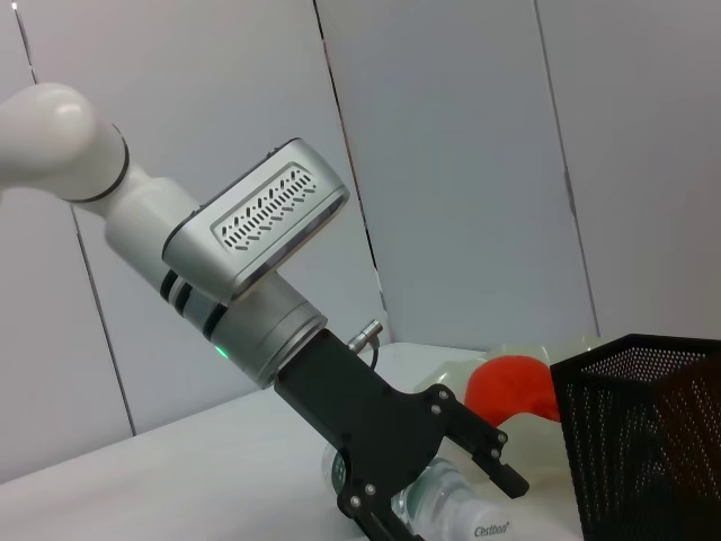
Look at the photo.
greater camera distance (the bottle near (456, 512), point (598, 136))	Point (598, 136).
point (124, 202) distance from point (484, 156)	49.3 centimeters.
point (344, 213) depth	105.3 centimeters.
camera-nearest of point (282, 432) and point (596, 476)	Point (596, 476).
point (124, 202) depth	42.2 centimeters.
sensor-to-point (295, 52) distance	100.9 centimeters.
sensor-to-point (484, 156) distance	81.0 centimeters.
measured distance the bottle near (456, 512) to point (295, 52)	77.9 centimeters.
